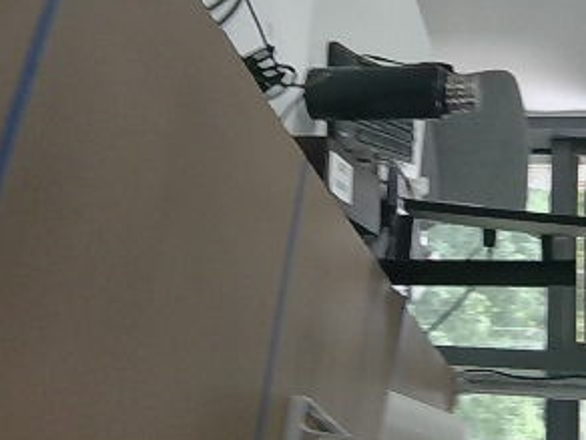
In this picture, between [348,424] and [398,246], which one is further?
[398,246]

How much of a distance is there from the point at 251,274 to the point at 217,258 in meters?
0.07

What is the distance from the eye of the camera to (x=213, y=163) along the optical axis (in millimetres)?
755

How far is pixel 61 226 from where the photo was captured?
0.57m

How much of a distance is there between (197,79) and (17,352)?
0.27 m

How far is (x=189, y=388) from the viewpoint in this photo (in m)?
0.72

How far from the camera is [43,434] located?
0.56m

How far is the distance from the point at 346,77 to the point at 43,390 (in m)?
0.75

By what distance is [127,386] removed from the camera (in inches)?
25.35

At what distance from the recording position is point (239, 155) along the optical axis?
803 mm

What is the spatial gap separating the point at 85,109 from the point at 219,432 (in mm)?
307

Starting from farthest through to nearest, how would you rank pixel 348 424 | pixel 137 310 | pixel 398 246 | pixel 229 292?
pixel 398 246, pixel 348 424, pixel 229 292, pixel 137 310

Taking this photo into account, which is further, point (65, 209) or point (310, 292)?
point (310, 292)

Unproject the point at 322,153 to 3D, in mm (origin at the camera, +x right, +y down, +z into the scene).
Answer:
(35, -79, 1119)

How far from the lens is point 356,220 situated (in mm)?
1223

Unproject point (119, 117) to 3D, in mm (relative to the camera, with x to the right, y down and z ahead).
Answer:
(-112, -67, 628)

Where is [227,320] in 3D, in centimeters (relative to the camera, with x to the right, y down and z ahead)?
(-5.2, 8.2, 78.6)

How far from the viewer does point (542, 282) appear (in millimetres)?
1367

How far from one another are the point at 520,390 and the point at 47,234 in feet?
3.85

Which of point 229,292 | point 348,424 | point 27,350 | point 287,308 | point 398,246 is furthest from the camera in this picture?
point 398,246

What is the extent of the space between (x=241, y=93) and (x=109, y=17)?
0.21 metres

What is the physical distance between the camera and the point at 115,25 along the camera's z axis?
620mm

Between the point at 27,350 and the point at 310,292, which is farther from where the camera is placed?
the point at 310,292
